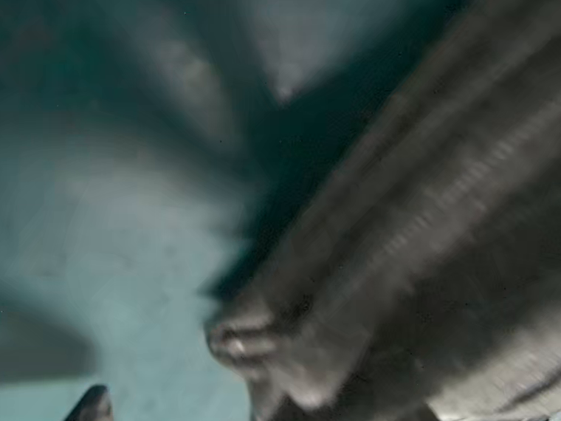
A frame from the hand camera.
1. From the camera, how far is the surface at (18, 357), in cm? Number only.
8.7
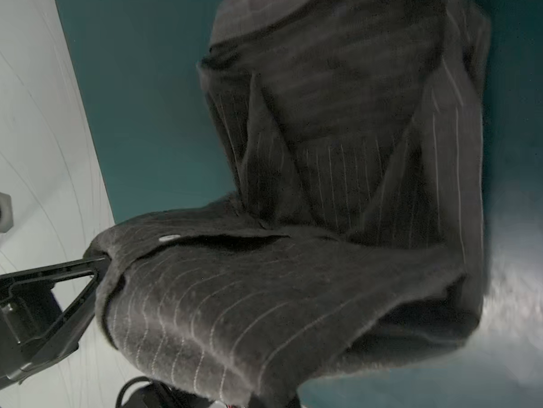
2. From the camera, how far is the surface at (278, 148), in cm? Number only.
27.3
